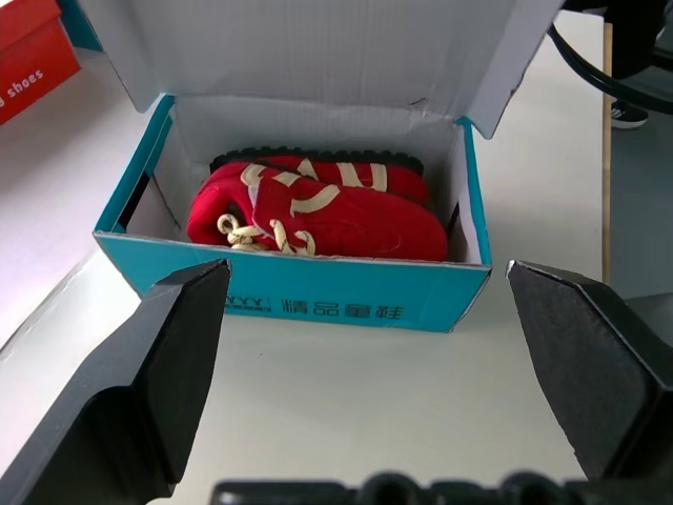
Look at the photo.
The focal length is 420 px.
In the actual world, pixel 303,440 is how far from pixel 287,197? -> 5.6 in
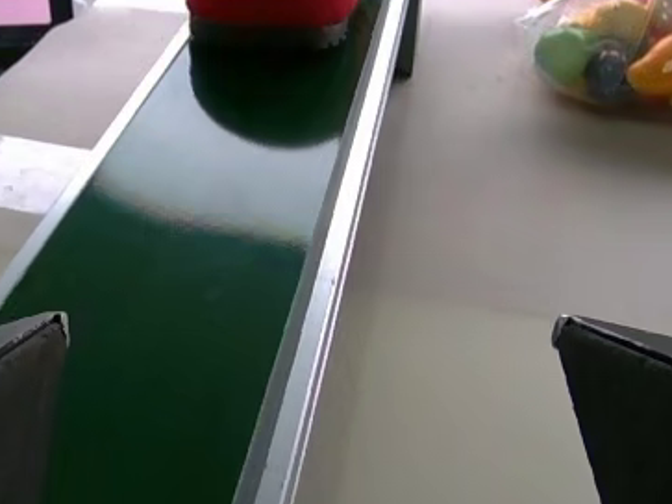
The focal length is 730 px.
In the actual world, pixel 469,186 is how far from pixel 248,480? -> 8.8 in
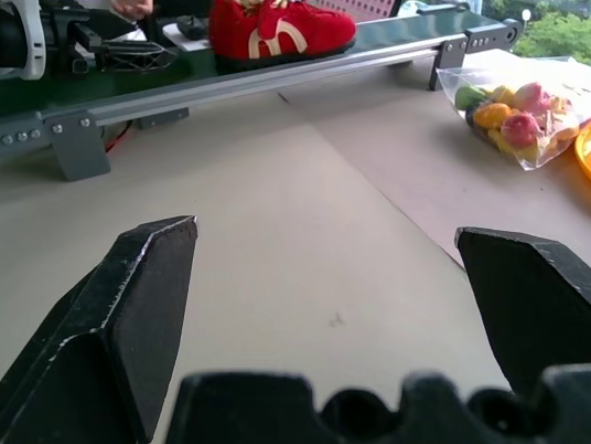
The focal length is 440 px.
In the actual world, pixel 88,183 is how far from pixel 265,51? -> 8.8 in
